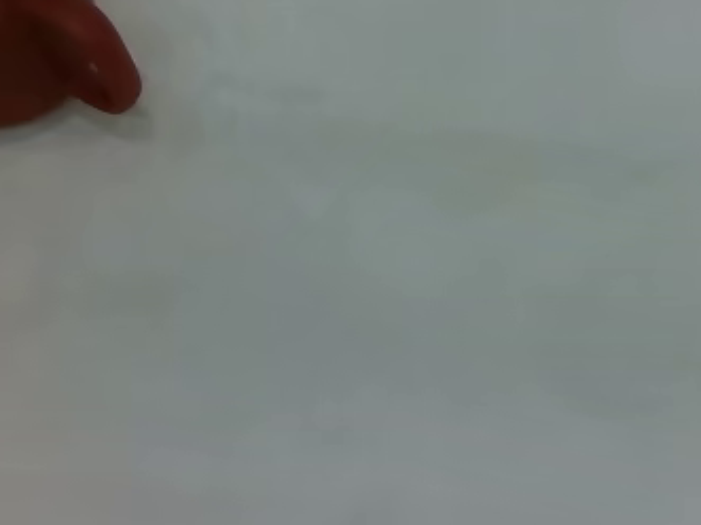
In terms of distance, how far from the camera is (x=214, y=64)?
599 mm

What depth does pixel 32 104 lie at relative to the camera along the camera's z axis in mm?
575

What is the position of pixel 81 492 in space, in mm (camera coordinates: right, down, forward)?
(-104, 89, 506)

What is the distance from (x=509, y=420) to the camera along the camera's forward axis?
51.6cm

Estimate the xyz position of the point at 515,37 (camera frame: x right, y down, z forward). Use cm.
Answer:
(7.8, -10.7, 60.3)

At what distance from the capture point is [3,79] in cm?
55.1

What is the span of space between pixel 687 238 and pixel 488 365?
0.11 metres

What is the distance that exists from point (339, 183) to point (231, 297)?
7.2 centimetres

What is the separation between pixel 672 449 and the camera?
0.51 metres

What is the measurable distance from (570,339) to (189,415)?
0.521ft

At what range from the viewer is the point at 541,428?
0.51 m

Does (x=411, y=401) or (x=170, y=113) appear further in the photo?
(x=170, y=113)

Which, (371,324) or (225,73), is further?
(225,73)

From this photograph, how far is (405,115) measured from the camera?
1.916ft

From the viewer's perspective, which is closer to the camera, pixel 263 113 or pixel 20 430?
pixel 20 430

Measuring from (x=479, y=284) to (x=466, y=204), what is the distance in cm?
4.0

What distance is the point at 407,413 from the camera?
0.52 meters

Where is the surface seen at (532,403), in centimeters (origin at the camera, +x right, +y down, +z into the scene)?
(7.3, 5.7, 51.9)

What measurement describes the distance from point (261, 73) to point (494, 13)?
115 mm

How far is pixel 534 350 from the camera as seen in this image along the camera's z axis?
1.737 ft

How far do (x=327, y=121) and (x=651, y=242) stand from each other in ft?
0.51
